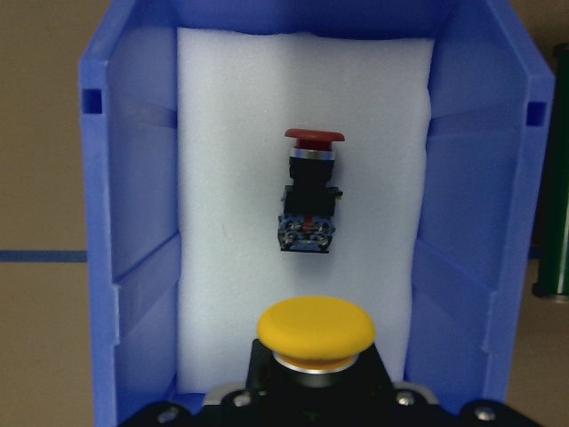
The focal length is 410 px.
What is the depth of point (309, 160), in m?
0.255
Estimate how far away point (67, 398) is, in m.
0.346
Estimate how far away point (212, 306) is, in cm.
30.2
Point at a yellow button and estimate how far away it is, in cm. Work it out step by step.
Position in the image: (313, 331)
Edge pixels: (258, 331), (373, 331)
Size in the image = 373 - 258 = 115 px
Physical size ~ 3.9 cm
Distance from the camera = focal length * physical size / size in the image = 410 * 3.9 / 115 = 13.9 cm
